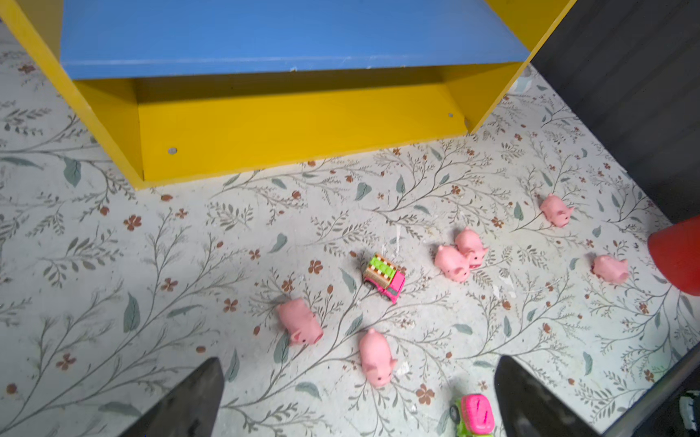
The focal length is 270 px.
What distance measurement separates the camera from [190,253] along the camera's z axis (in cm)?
29.6

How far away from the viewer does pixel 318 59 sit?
0.260 metres

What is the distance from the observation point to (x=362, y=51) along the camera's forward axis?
0.278 metres

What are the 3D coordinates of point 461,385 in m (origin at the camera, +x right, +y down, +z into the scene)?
(0.120, 0.167, 0.292)

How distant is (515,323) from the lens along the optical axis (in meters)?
0.336

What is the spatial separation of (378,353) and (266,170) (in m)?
0.247

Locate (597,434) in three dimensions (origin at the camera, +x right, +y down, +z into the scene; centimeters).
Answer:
(5.7, 4.7, 6.2)

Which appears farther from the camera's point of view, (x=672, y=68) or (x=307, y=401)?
(x=672, y=68)

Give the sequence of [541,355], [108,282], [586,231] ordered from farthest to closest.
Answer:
1. [586,231]
2. [541,355]
3. [108,282]

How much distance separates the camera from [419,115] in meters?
0.457

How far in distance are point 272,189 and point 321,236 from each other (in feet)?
0.279

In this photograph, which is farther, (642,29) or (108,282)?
(642,29)

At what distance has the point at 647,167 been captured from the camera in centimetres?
53.8

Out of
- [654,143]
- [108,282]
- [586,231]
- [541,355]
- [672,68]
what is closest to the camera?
[108,282]

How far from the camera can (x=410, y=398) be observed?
27.6 cm

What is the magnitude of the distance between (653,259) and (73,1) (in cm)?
78.2

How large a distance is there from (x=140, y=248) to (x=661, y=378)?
64.1 cm

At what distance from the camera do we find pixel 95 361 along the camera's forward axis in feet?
0.793

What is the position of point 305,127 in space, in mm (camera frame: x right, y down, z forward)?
(-64, -122, 393)

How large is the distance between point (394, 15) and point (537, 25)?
191mm

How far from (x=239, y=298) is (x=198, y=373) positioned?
21.5 cm

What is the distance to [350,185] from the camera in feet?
1.242
